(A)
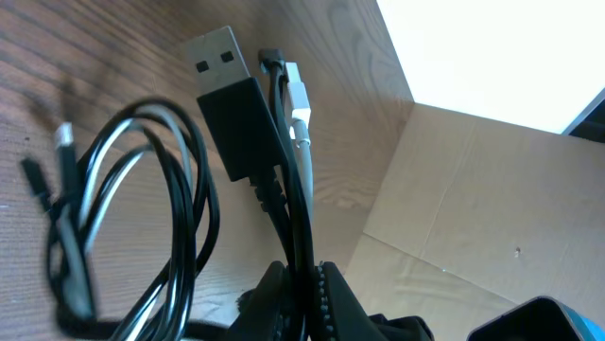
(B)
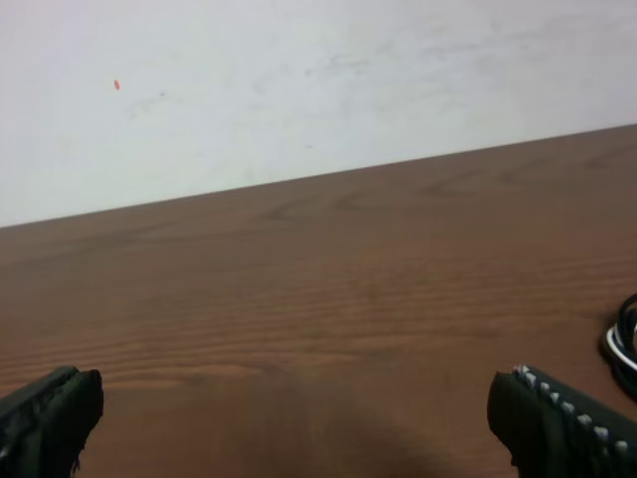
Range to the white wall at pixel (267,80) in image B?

Roughly 0.543 metres.

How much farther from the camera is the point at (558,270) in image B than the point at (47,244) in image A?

0.153 metres.

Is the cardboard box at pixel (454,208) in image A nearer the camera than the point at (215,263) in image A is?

No.

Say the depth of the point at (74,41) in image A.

Roughly 0.198 metres.

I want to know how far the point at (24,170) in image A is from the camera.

Roughly 0.200 metres.

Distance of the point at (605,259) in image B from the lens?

Roughly 0.382 metres.

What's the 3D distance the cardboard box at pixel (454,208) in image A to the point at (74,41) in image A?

Roughly 0.826 metres.

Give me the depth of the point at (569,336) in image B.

Roughly 0.315 metres.

